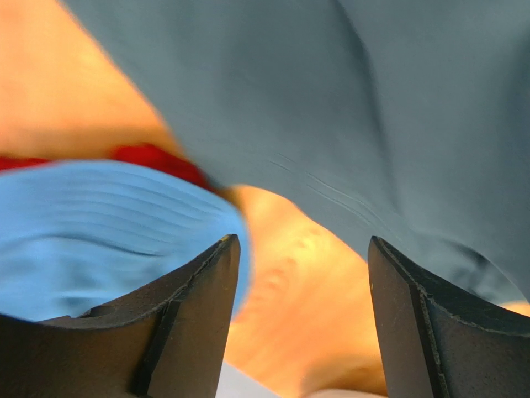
Is the arm lined up on the cloth at column 441, row 120, give or take 3 cm?
no
Would the hand remain short of the cloth at column 441, row 120 following a 4 cm forward move along its axis?
yes
